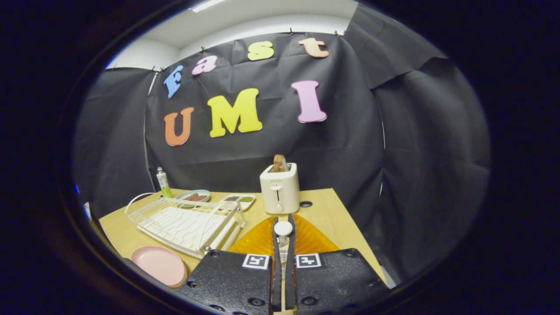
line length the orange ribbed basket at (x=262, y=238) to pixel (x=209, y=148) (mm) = 839
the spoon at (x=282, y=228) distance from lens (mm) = 101
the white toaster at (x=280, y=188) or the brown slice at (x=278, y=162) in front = white toaster
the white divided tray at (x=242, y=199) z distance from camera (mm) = 624
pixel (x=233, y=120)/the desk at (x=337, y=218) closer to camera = desk at (x=337, y=218)
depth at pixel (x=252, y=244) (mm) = 80
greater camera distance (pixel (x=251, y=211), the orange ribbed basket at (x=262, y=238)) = pixel (x=251, y=211)
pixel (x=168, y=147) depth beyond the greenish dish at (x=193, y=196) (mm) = 161
